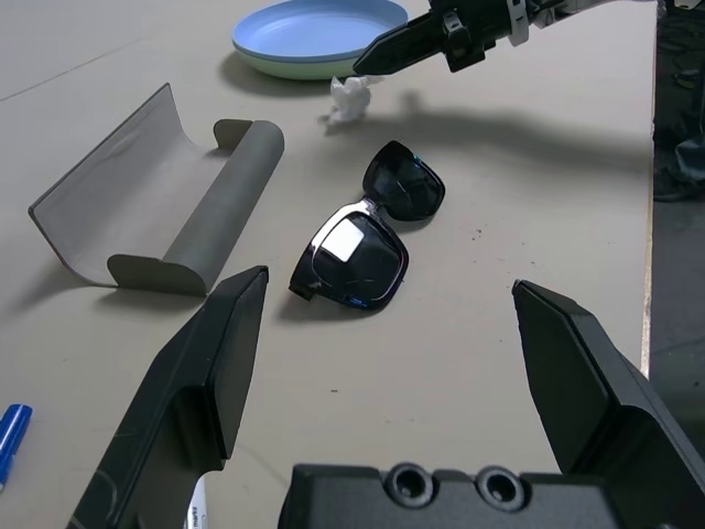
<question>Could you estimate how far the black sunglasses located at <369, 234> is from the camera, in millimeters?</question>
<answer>Maybe 253 mm.</answer>
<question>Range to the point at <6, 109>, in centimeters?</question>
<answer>The point at <6, 109> sits about 42.0 cm away.</answer>
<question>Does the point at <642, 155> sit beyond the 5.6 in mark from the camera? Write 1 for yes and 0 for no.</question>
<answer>1</answer>
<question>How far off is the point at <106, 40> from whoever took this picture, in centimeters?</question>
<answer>About 55.0 cm.</answer>
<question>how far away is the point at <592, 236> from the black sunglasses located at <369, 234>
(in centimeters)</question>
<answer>About 14.0 cm apart.</answer>
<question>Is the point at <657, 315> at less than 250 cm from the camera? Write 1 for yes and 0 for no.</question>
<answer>1</answer>
